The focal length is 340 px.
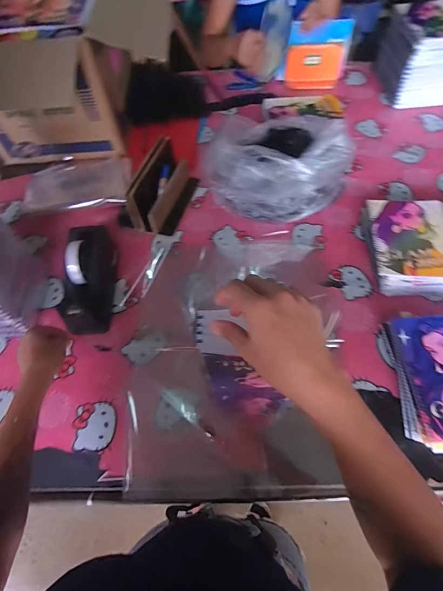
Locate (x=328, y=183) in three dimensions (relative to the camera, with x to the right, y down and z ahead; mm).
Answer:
(235, -245, 737)

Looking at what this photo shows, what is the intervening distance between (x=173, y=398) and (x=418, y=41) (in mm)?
1064

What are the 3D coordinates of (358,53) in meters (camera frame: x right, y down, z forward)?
(0.836, -1.475, 2.055)

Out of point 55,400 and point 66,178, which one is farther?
point 66,178

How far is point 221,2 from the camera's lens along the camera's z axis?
109.1cm

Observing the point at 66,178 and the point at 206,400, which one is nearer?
the point at 206,400

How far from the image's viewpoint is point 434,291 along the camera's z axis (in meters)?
0.665

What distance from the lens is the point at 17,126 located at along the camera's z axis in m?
0.865

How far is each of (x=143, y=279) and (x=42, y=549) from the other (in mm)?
467

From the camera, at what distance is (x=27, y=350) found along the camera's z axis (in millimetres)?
519

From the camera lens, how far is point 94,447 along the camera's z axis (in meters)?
0.563

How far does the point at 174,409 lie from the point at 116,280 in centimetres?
30.0

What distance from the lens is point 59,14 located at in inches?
34.07

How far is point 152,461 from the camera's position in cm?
54.7

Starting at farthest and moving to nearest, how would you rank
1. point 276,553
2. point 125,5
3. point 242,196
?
point 125,5
point 242,196
point 276,553

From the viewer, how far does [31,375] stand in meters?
0.485

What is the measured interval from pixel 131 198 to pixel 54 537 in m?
0.589

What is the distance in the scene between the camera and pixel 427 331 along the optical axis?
0.567 m

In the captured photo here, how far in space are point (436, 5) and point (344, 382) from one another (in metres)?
1.205

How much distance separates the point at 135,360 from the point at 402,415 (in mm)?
466

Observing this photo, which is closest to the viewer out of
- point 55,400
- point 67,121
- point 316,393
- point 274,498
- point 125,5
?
point 316,393

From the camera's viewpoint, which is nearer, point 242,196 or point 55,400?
point 55,400

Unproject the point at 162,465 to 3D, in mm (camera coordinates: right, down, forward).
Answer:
(-96, 278, 550)
